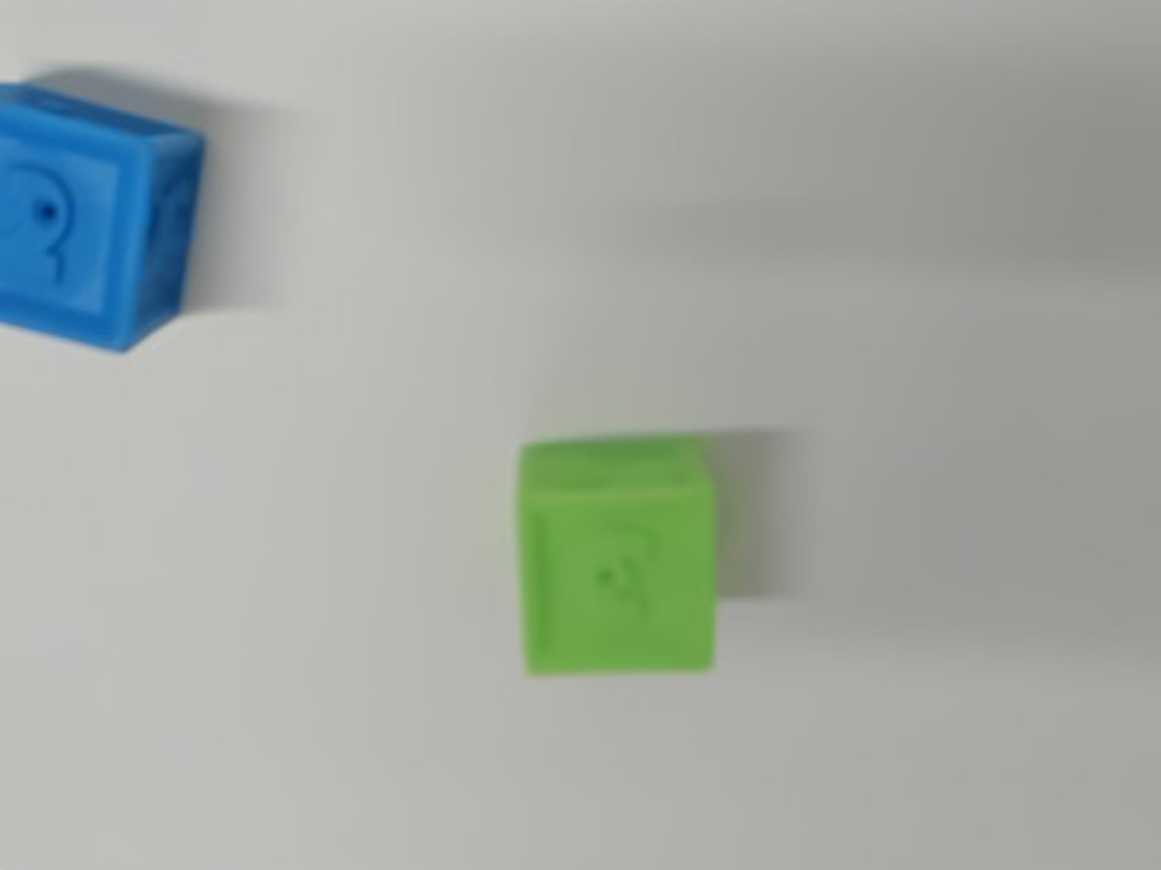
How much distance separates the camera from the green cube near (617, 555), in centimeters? 33.6 centimeters
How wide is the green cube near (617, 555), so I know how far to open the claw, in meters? 0.053 meters
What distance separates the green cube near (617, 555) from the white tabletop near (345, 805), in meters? 0.148 meters
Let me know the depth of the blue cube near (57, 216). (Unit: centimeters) 30.9 centimeters
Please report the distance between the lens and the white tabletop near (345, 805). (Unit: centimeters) 42.3 centimeters
